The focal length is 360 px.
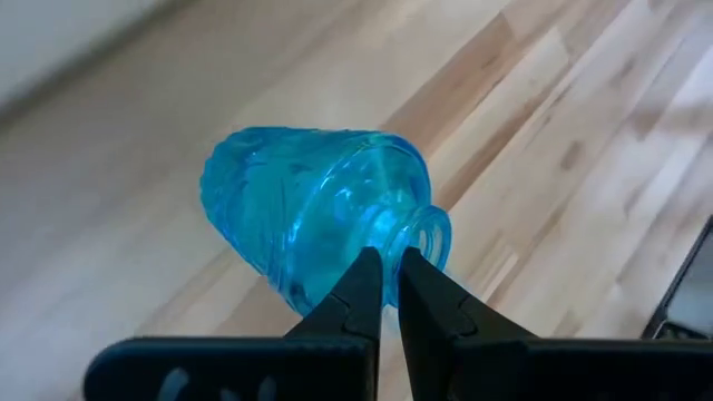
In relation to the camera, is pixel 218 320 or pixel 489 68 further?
pixel 489 68

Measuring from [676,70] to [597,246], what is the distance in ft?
0.777

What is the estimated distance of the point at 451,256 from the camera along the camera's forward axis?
0.291 metres

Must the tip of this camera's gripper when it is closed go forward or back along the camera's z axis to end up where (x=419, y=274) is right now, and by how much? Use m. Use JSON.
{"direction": "back", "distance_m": 0.025}

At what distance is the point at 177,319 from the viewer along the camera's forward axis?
0.206m

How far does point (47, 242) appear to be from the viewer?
177 mm

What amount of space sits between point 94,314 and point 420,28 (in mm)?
272

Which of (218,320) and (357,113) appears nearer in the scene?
(218,320)

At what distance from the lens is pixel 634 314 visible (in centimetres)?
41.7

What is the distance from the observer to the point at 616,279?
396mm

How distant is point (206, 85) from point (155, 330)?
0.141 meters

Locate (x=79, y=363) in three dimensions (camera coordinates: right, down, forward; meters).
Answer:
(-0.146, 0.084, 0.187)

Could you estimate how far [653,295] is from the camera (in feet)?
1.415

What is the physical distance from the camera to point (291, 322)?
23.6cm

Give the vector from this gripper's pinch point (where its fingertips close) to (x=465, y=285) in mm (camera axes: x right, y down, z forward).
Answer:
(78, 49, 190)

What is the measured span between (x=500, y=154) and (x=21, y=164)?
313 millimetres

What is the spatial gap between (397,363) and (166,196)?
0.201 metres

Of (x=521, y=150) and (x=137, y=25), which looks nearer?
(x=137, y=25)

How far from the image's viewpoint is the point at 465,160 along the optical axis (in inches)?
11.38

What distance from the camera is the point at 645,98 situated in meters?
0.393

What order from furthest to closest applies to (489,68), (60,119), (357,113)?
(489,68) > (357,113) > (60,119)

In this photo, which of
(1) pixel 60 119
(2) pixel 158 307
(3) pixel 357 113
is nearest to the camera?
(1) pixel 60 119

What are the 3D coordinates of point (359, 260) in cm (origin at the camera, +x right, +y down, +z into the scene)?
(0.0, 1.5, 9.5)

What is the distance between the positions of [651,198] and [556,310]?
0.629 ft

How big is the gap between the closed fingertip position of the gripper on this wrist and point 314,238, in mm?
27

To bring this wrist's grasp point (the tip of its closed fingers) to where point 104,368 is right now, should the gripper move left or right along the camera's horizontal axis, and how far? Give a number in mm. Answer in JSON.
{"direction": "left", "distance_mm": 34}

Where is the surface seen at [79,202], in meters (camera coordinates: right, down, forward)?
(-0.142, -0.001, 0.182)
